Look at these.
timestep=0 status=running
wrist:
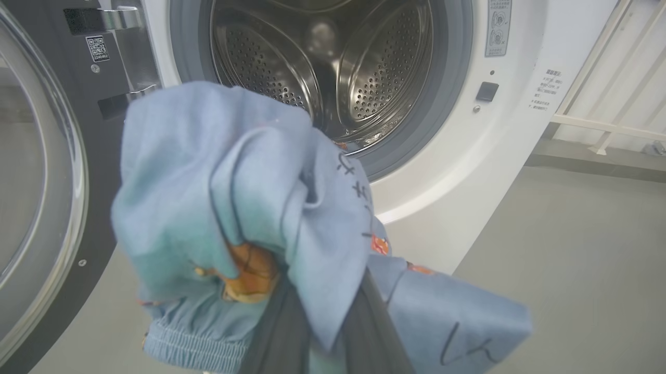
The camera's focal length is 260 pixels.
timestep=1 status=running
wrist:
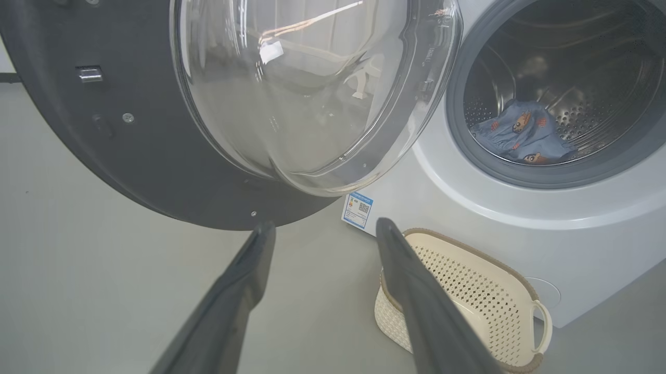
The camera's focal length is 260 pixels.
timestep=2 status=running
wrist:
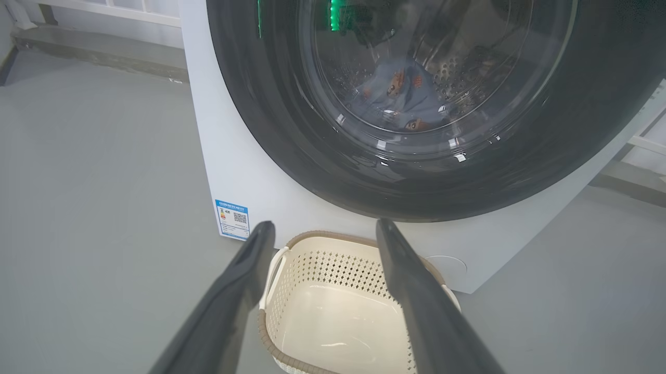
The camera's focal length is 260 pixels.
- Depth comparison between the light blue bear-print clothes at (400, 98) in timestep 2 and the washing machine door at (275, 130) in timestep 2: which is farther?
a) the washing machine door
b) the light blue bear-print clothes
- b)
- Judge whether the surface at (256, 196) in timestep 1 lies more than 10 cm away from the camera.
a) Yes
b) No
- a)
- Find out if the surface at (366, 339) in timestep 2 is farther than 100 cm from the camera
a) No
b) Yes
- a)
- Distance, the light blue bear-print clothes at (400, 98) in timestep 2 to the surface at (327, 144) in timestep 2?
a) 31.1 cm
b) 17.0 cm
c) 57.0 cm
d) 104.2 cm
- b)
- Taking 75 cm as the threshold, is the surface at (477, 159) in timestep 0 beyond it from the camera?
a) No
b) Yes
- a)
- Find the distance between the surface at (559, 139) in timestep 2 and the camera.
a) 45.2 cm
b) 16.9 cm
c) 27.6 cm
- c)
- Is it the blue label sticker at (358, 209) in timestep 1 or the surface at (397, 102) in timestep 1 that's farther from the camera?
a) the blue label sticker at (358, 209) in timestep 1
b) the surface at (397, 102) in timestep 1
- a)
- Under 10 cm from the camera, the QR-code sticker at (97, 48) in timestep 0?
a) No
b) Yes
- a)
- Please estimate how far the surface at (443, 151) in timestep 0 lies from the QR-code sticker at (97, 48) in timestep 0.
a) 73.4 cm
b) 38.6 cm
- b)
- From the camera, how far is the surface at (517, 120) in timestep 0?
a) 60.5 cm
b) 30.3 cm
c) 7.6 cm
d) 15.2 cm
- b)
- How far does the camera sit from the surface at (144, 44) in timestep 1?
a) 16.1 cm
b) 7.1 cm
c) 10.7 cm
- a)
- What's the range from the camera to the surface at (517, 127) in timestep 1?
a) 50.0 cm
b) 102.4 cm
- a)
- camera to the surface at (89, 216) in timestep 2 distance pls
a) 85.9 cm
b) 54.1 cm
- b)
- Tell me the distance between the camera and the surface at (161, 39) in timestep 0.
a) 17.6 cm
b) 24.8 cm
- b)
